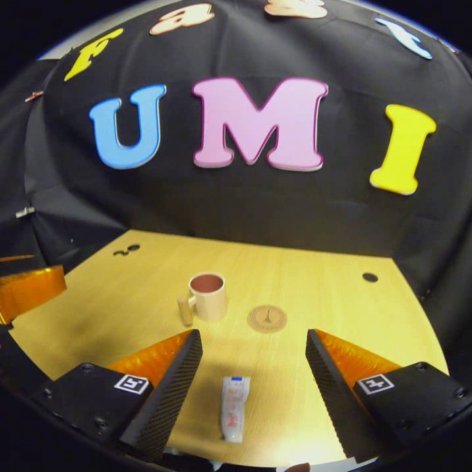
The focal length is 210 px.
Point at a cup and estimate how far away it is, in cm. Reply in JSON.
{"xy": [209, 297], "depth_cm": 38.9}
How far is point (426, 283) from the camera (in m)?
0.654
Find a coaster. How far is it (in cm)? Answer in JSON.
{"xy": [266, 319], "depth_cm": 43.3}
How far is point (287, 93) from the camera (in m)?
0.405
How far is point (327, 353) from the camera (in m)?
0.105
